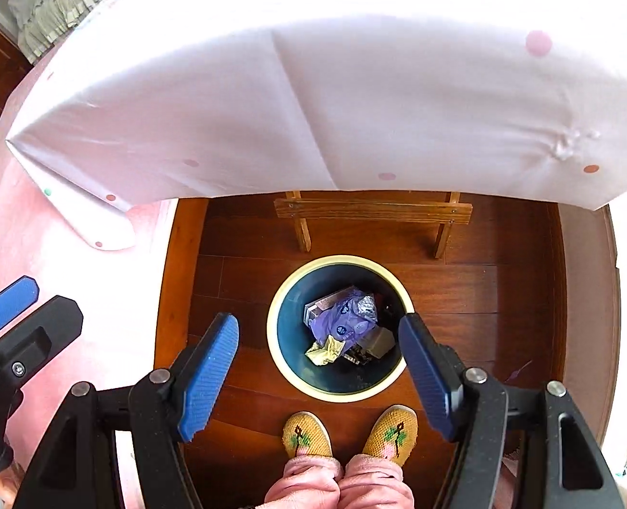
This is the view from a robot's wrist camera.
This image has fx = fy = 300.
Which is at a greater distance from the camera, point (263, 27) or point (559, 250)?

point (559, 250)

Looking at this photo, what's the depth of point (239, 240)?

84.1 centimetres

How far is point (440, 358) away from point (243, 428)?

82.4 centimetres

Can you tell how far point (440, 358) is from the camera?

8.0 centimetres

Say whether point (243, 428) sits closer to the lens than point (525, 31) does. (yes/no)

no

